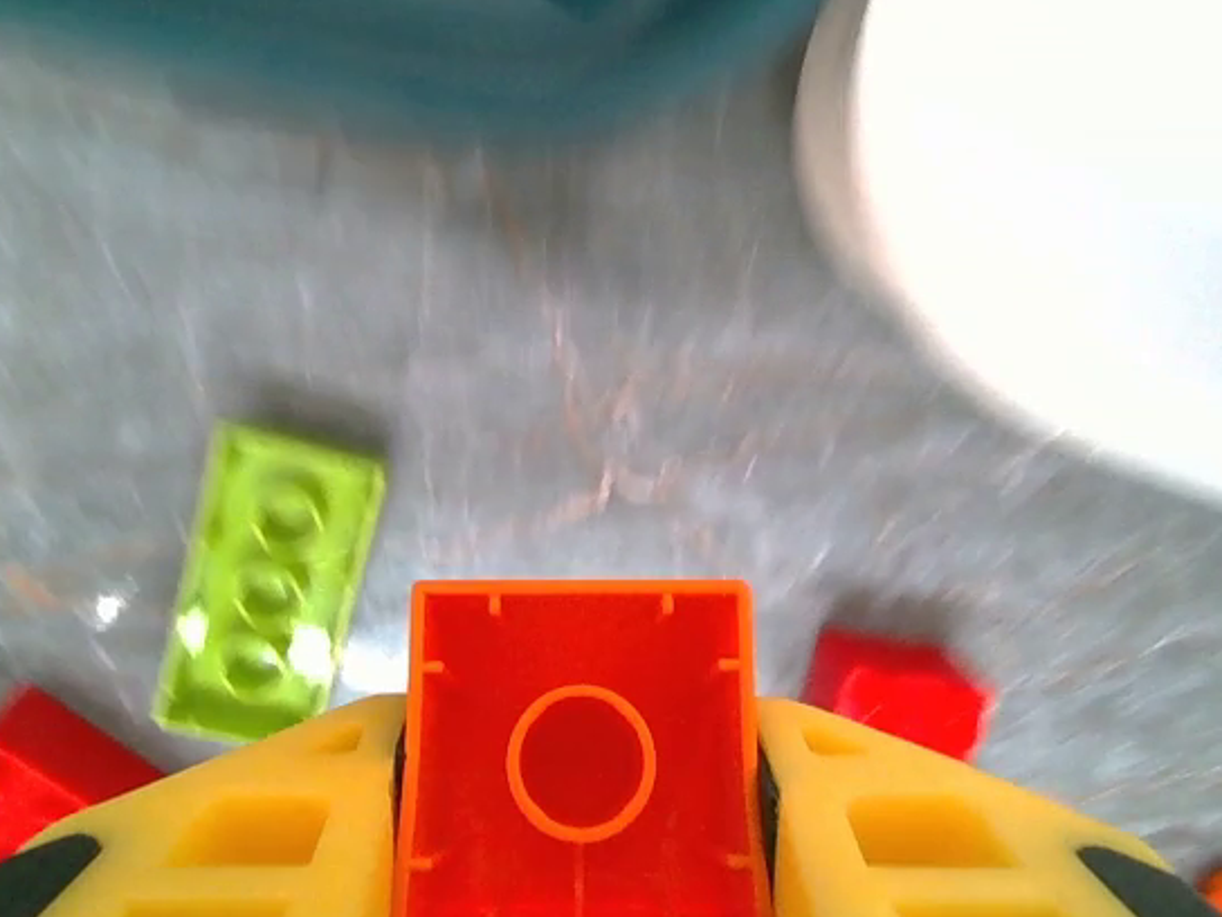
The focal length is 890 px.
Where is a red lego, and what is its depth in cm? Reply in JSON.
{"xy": [904, 688], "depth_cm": 18.0}
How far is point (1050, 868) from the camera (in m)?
0.06
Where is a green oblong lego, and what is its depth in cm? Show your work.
Position in the image: (290, 509)
Edge pixels: (185, 573), (351, 609)
Size in the image = √((351 - 185)² + (609 - 573)²) = 170 px
Physical size ≈ 3.3 cm
Distance from the camera = focal length × physical size / size in the image = 890 × 3.3 / 170 = 17.3 cm
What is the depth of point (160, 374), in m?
0.17
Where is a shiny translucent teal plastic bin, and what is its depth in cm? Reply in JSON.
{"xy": [484, 7], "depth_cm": 15.9}
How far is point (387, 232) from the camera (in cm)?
17.0
